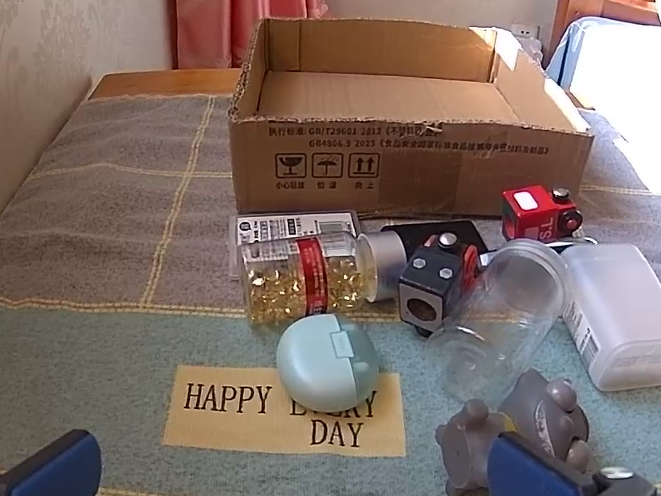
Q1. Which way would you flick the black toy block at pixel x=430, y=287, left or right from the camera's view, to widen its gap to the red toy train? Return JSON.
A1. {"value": "left"}

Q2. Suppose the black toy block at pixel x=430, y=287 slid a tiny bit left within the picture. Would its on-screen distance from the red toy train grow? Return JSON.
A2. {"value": "yes"}

